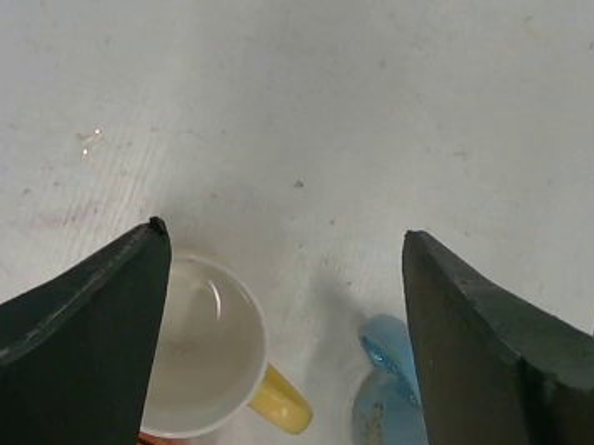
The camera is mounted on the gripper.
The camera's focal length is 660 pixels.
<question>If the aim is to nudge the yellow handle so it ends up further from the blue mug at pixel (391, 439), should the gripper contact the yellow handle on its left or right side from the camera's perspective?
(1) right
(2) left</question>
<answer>1</answer>
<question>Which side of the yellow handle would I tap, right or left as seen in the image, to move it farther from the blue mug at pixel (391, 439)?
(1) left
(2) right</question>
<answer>2</answer>
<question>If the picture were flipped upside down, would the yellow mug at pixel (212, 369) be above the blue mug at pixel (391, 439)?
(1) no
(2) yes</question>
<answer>1</answer>
